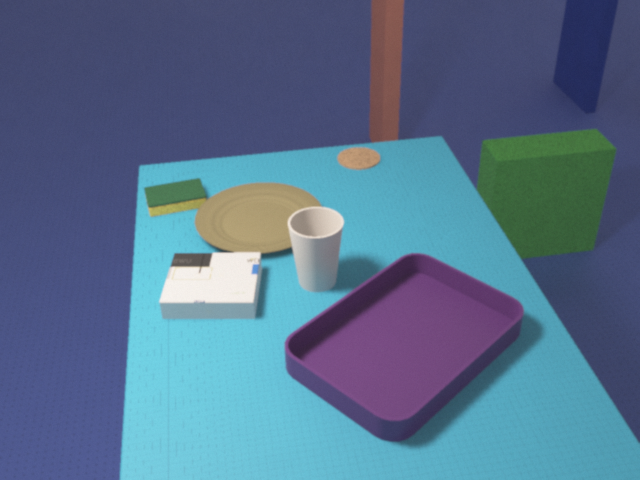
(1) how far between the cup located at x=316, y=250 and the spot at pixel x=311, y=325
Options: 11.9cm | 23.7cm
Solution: 11.9cm
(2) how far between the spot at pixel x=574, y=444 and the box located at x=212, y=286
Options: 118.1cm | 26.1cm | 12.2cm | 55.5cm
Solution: 55.5cm
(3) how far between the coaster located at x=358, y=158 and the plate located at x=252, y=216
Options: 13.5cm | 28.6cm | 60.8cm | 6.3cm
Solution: 28.6cm
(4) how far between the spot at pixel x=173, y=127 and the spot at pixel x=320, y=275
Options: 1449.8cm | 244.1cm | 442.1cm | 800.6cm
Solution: 244.1cm
